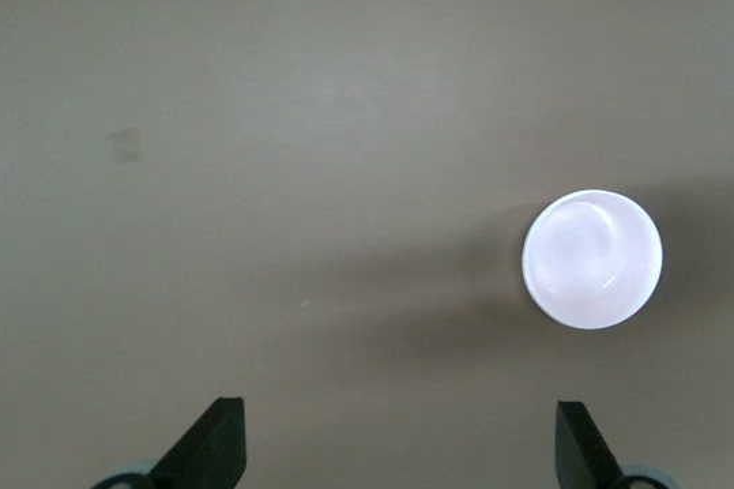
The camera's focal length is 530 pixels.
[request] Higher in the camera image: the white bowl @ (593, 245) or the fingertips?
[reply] the white bowl @ (593, 245)
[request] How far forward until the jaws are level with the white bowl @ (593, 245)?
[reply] approx. 0.326 m
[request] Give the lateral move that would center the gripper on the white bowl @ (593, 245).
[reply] 0.155 m right
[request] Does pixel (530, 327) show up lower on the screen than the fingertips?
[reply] no
